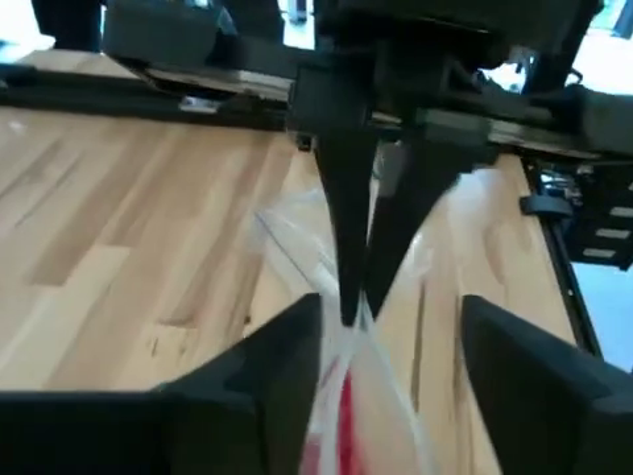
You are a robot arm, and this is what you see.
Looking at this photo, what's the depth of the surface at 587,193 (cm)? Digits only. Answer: 53.4
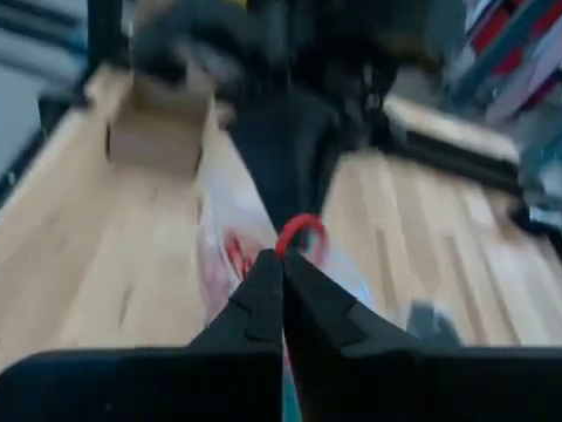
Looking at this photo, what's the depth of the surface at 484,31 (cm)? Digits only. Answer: 249.8
